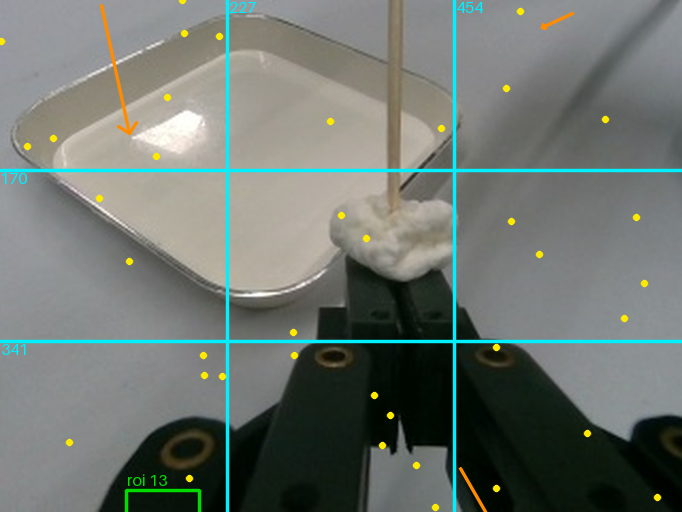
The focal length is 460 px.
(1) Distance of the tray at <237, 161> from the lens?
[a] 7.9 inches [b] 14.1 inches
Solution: a
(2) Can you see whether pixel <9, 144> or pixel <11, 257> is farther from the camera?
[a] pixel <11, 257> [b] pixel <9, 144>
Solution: b
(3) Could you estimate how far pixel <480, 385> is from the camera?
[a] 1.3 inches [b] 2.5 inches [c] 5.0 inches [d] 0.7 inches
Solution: b
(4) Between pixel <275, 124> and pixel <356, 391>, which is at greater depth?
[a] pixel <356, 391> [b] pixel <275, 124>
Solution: b
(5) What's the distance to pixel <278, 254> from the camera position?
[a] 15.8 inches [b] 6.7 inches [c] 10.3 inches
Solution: b
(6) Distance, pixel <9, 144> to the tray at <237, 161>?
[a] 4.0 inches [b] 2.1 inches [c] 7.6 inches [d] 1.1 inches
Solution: a
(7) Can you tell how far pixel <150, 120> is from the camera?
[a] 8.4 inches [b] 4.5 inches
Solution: a
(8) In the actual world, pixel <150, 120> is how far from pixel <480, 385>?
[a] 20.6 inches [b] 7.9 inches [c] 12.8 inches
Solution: b
